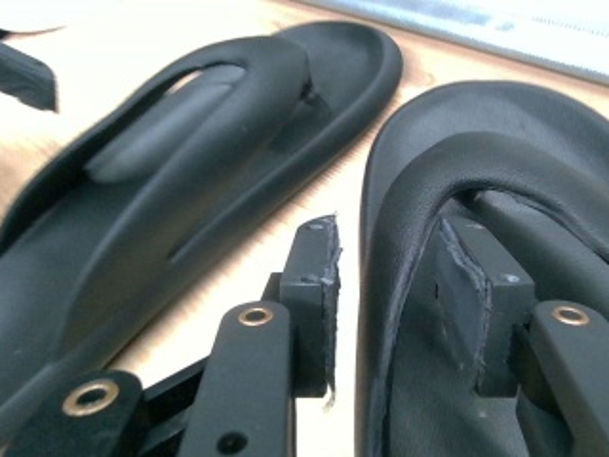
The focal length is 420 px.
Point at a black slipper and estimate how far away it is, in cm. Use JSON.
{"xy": [155, 193], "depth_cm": 15.5}
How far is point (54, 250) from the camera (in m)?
0.197
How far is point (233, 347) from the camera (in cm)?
6.2
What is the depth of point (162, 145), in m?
0.203
